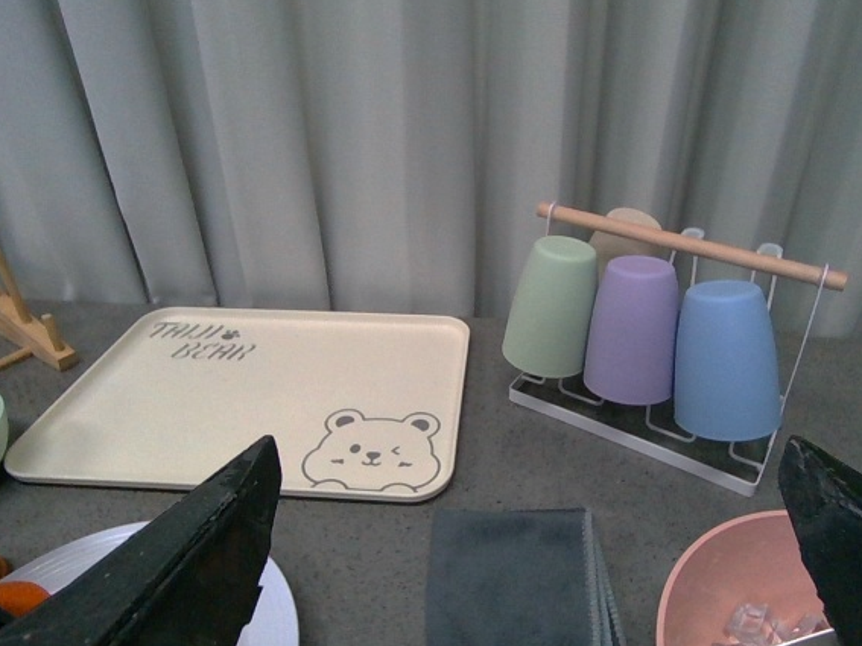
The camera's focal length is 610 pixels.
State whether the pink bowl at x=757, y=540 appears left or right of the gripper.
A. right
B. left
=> A
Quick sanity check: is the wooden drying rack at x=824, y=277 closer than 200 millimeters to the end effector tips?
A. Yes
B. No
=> B
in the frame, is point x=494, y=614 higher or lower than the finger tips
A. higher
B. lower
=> B
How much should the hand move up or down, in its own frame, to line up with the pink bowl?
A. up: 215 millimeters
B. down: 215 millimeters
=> B
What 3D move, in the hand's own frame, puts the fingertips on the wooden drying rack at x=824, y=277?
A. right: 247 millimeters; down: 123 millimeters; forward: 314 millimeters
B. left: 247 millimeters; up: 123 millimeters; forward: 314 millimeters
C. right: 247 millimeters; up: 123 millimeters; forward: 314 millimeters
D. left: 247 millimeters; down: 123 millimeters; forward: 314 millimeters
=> A
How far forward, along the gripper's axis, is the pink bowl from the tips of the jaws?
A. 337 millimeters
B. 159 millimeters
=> B
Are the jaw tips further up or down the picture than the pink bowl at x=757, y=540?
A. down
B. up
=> B
